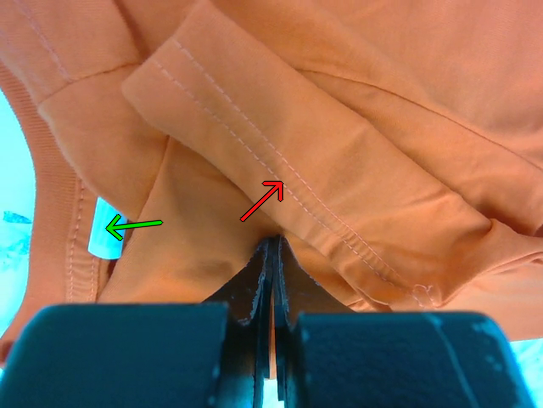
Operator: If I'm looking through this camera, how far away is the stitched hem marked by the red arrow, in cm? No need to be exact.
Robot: Approximately 12 cm.
